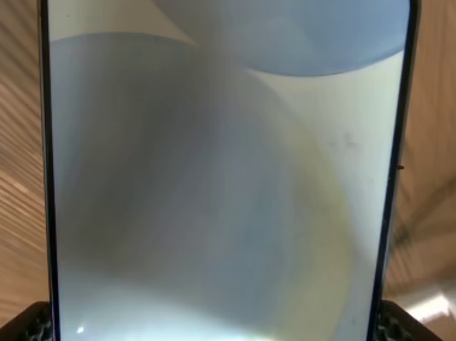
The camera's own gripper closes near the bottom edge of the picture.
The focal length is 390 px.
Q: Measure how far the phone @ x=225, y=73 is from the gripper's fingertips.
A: 0.059 m
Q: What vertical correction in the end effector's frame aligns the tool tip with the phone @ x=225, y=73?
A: up by 0.059 m
